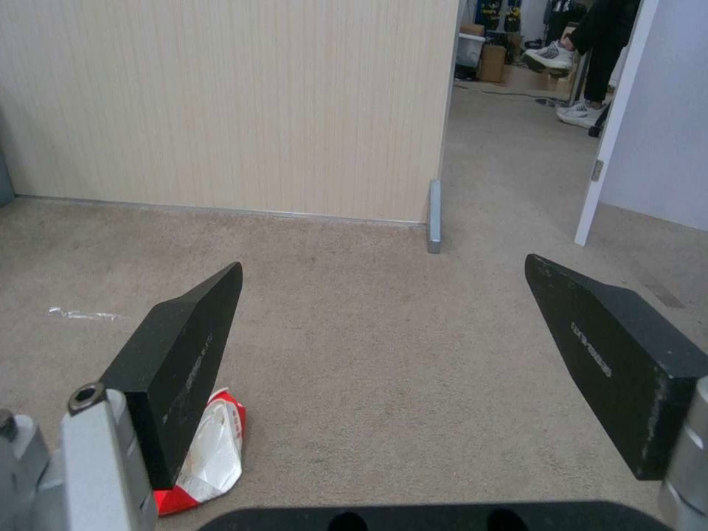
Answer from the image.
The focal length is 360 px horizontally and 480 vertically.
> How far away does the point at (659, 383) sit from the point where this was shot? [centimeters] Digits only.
7.9
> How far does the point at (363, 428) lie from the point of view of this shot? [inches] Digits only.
22.6
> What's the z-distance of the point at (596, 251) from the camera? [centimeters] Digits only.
109.0
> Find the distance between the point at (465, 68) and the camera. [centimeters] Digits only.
328.2
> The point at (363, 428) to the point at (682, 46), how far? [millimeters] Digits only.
1196
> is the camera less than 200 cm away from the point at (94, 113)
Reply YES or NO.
YES
